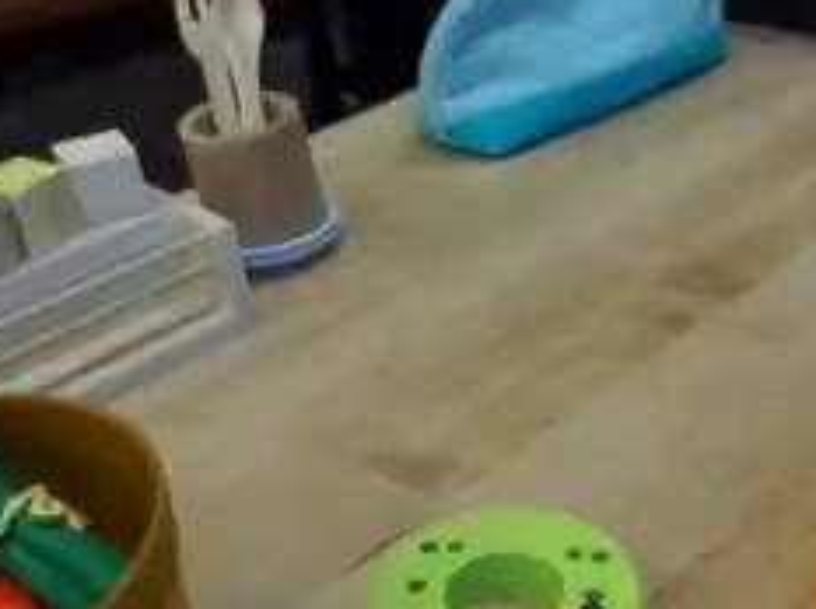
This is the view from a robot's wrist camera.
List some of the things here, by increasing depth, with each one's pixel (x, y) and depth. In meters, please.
- white block: [106, 173]; 0.550 m
- brown cup: [267, 183]; 0.601 m

